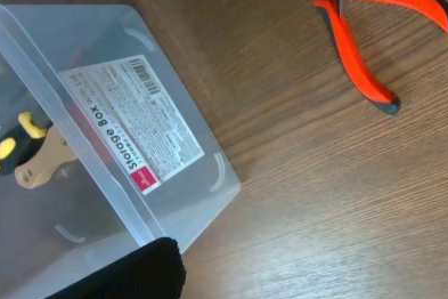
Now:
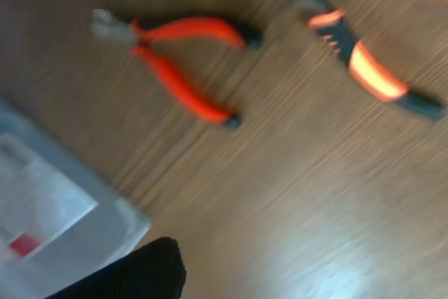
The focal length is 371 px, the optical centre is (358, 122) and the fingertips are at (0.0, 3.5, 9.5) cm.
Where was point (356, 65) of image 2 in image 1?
out of view
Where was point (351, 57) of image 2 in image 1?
out of view
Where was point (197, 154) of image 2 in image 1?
[328, 127]
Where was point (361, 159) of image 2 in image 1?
out of view
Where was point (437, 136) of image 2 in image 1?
out of view
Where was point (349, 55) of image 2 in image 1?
out of view
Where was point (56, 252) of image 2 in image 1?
[164, 194]
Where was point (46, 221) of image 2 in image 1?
[162, 159]
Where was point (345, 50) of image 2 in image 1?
out of view
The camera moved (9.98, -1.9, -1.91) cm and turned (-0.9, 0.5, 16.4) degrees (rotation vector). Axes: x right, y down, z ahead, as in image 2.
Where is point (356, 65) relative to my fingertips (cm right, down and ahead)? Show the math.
Same point in image 1: out of view, so can't triangulate
Depth by eye: about 20.6 cm
Right of the camera = (x - centre x) * depth / focal length = (356 - 358) * 20.6 / 371 = -0.1 cm
Down from the camera = (y - centre y) * depth / focal length = (65 - 122) * 20.6 / 371 = -3.2 cm
From the fingertips = (right, down, depth) - fingertips = (-0.1, -3.2, 20.6) - (0.0, 3.5, 9.5) = (-0.1, -6.7, 11.1) cm
Between the fingers? no
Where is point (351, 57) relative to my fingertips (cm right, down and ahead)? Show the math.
Same point in image 1: out of view, so can't triangulate
Depth by eye: about 20.5 cm
Right of the camera = (x - centre x) * depth / focal length = (351 - 358) * 20.5 / 371 = -0.4 cm
Down from the camera = (y - centre y) * depth / focal length = (57 - 122) * 20.5 / 371 = -3.6 cm
From the fingertips = (right, down, depth) - fingertips = (-0.4, -3.6, 20.5) - (0.0, 3.5, 9.5) = (-0.4, -7.1, 11.0) cm
Between the fingers? no
